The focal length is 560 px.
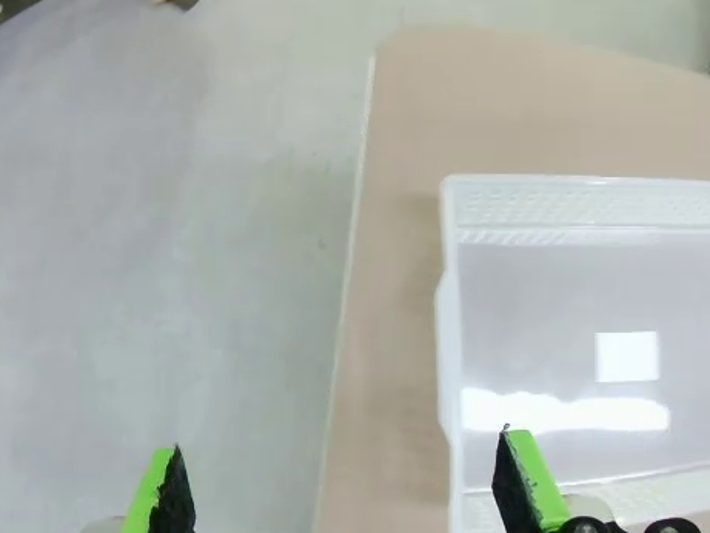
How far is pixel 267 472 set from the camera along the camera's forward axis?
4.007 ft

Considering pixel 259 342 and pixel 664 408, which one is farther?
pixel 259 342

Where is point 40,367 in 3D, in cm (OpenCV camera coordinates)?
(-81.8, 26.1, 127.8)

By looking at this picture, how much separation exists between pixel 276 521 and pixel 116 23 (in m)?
1.450

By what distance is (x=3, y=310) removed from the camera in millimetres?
1311

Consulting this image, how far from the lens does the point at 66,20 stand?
1469 millimetres

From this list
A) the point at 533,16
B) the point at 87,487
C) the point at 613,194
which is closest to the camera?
the point at 613,194

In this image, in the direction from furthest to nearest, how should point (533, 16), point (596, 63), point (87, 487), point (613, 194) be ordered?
point (533, 16), point (87, 487), point (596, 63), point (613, 194)

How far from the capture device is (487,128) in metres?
0.406

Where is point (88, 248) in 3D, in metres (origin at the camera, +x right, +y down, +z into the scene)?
(-0.687, -0.049, 1.329)

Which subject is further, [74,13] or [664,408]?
[74,13]

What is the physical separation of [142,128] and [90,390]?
69.8 cm

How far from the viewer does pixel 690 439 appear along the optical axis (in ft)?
1.157

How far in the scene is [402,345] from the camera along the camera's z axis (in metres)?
0.378

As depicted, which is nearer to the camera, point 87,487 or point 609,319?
point 609,319

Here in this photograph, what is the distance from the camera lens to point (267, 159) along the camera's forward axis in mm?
1348

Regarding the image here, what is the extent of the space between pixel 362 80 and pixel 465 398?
1.157 metres

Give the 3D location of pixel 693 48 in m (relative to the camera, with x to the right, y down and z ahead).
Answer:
(1.018, -0.652, 1.364)

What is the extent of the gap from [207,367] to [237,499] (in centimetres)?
32.5

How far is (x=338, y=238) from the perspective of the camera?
1.307 meters

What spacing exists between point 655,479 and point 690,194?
0.202 metres

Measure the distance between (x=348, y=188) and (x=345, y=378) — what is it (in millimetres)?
985

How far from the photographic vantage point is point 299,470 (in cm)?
122.1
